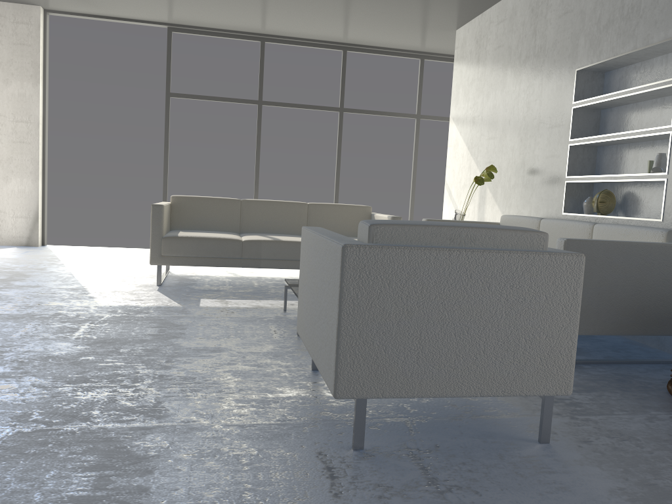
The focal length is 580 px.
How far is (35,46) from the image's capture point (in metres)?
6.04

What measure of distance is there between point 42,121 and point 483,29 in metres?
4.63

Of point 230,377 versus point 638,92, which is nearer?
point 230,377

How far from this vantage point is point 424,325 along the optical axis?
65.2 inches

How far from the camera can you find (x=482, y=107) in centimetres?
537

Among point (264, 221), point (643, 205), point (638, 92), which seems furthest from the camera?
point (264, 221)

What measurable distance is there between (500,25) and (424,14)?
32.7 inches

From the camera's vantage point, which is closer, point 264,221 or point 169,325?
point 169,325

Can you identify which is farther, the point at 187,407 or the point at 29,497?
the point at 187,407

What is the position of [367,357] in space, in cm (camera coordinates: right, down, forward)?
(9, 30, 163)

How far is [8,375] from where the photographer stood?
213cm

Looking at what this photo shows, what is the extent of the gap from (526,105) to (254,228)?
2409 mm

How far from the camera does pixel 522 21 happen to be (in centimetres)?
470

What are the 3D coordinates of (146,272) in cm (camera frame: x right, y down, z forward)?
(-158, 17, 485)

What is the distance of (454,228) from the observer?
5.62 feet

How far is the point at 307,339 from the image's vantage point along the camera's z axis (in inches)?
83.0

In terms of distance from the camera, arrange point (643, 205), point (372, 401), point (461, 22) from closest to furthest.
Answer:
point (372, 401)
point (643, 205)
point (461, 22)

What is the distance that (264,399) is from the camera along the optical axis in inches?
80.1

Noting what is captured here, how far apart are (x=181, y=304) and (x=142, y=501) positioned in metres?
2.35

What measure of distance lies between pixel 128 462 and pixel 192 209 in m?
3.45

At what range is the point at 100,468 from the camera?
4.86 ft

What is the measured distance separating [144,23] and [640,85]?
5.02 meters

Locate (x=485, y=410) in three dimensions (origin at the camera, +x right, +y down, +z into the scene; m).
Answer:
(0.53, 0.56, 2.06)
